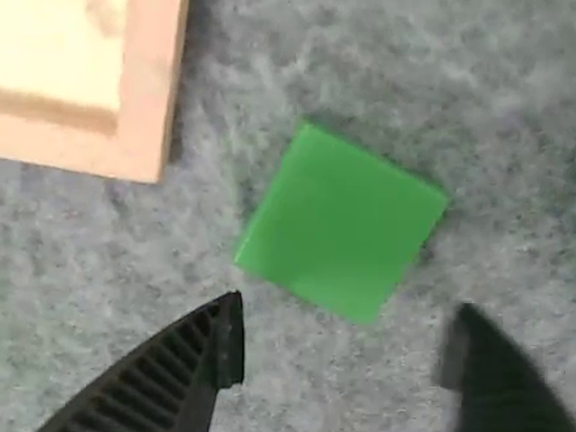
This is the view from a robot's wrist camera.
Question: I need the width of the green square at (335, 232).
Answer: My estimate is 0.03 m.

